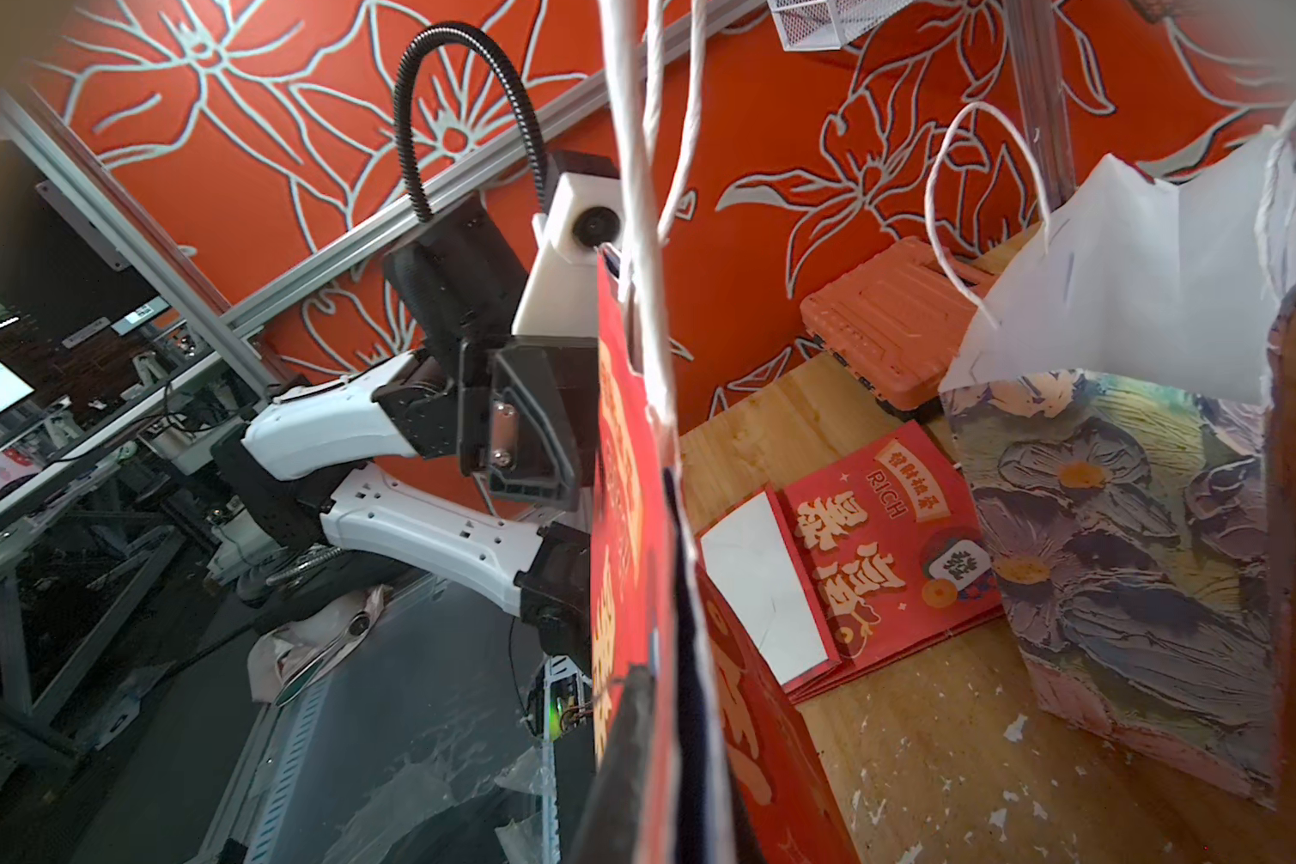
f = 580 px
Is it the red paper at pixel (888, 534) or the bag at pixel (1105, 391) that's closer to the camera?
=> bag
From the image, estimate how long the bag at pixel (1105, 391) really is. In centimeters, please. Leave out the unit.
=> 31.1
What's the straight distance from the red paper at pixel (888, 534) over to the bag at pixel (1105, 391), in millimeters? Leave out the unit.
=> 338
